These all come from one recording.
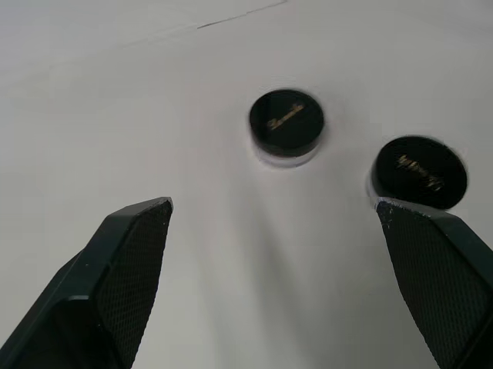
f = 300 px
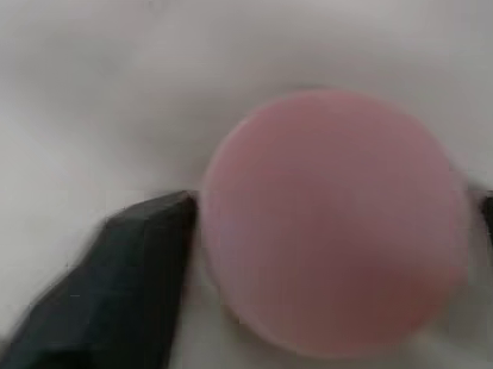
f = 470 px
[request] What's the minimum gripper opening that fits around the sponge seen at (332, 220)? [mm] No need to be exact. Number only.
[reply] 49
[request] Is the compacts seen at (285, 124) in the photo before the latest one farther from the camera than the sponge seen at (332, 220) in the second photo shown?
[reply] Yes
